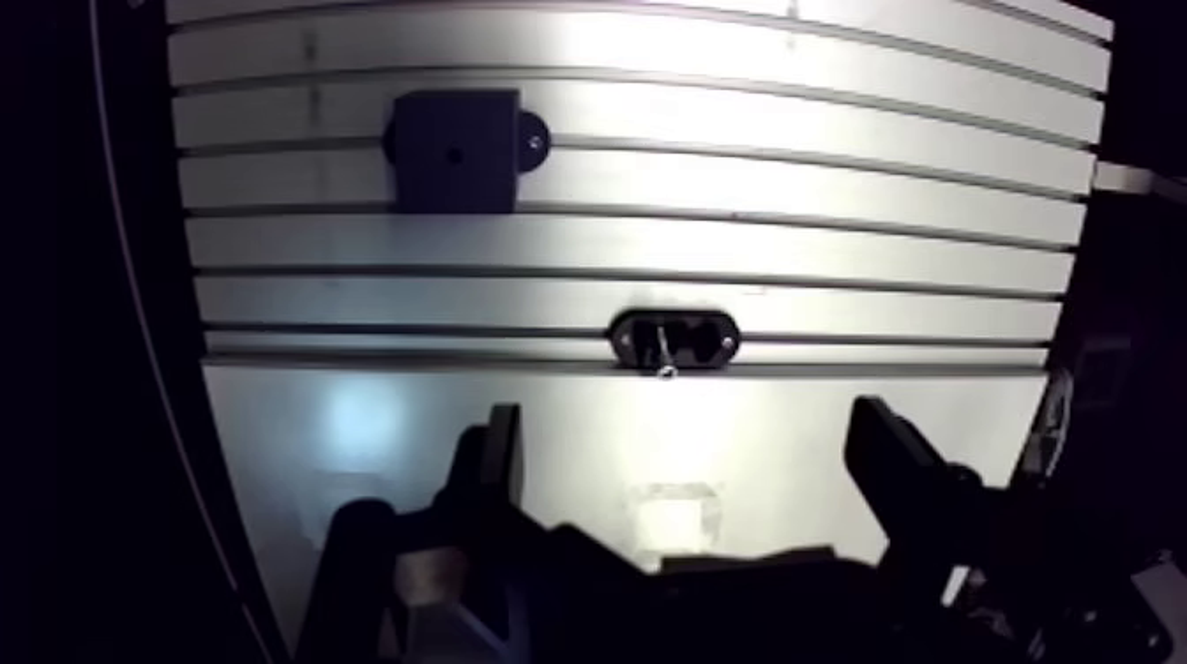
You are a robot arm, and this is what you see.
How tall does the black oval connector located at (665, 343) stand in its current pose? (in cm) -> 3.2
